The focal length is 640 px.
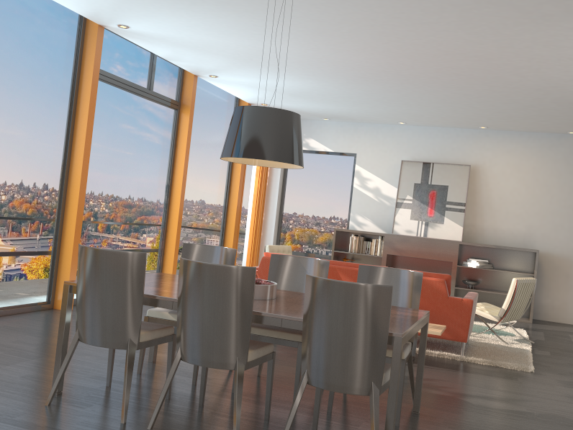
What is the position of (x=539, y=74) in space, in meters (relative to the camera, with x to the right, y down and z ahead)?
(2.83, -1.57, 7.03)

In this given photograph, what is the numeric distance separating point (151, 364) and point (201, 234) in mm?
5246

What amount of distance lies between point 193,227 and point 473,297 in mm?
4810

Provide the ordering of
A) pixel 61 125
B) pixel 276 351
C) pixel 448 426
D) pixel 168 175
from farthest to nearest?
pixel 168 175
pixel 61 125
pixel 276 351
pixel 448 426

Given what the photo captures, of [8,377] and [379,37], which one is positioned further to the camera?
[379,37]

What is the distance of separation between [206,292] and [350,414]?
4.78 feet

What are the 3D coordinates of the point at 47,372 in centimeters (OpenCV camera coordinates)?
(-168, 110, 456)

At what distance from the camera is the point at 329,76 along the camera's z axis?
327 inches

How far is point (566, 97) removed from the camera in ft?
26.2

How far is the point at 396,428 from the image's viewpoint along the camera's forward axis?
160 inches

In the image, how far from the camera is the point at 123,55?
785 cm

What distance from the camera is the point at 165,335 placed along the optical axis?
4.10m

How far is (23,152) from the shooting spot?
6466mm

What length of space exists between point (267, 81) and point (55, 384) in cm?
600

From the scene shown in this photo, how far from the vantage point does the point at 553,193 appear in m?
10.6

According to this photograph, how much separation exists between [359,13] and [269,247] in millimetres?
4416

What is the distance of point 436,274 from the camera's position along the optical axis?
6534mm

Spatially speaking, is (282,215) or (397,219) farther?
(282,215)

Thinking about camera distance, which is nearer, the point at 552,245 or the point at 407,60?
the point at 407,60

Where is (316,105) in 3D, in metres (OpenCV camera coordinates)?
(0.49, -1.81, 10.49)

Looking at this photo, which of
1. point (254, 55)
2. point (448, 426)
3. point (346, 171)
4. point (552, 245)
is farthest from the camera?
point (346, 171)

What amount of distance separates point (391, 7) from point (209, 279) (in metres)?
3.17

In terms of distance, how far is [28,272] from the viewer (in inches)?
264
